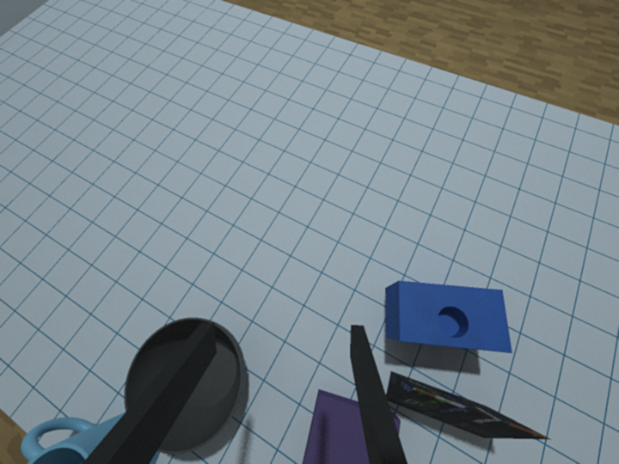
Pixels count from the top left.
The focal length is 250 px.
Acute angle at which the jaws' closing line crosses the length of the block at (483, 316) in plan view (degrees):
5
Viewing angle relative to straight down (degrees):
20
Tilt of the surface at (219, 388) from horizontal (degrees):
0
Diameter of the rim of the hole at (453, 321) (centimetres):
3
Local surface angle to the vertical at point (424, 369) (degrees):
90
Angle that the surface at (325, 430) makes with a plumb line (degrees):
90
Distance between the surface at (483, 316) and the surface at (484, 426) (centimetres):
10
